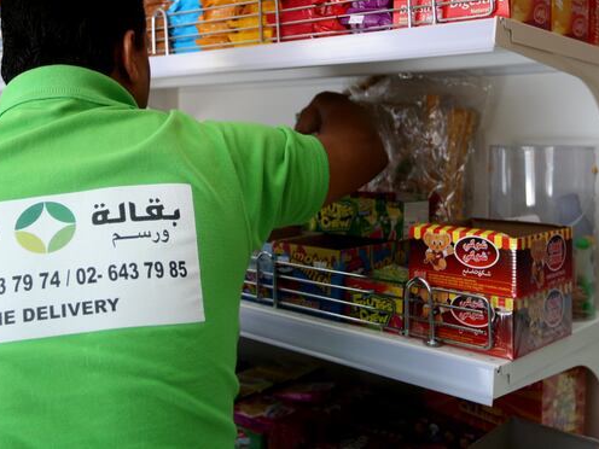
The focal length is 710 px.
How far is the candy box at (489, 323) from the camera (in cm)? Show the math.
Edges: (406, 314), (572, 324)
Physical size ≈ 25.9 cm
Size in the image = √((572 - 406)² + (324 - 314)²) = 166 px
Depth = focal length · physical size / size in the image = 710 · 25.9 / 166 = 110.8 cm
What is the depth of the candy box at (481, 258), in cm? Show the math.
Edges: (409, 251), (573, 263)
Physical size ≈ 25.8 cm
Size in the image = √((573 - 409)² + (263 - 251)²) = 164 px
Depth = focal length · physical size / size in the image = 710 · 25.8 / 164 = 111.7 cm
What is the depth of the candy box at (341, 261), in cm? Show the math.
Edges: (272, 251), (406, 262)
Physical size ≈ 25.3 cm
Size in the image = √((406 - 272)² + (262 - 251)²) = 134 px
Depth = focal length · physical size / size in the image = 710 · 25.3 / 134 = 134.1 cm
